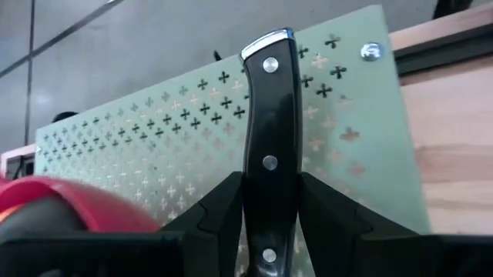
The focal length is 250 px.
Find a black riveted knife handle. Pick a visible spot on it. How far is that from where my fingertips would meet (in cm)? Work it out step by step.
Where the fingertips would meet: pixel (272, 183), depth ≈ 10.9 cm
Black riveted knife handle: pixel (269, 146), depth ≈ 9.8 cm
Ahead = object depth - fingertip depth = 9.8 - 10.9 = -1.1 cm
Right of the fingertips ≈ -0.2 cm
Down from the fingertips ≈ -1.6 cm
Total distance = √(ahead² + right² + down²) = √((-1.1)² + (-0.2)² + (-1.6)²) = 2.0 cm
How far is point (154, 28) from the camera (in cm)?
166.0
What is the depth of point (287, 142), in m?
0.096
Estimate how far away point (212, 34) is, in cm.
141.7
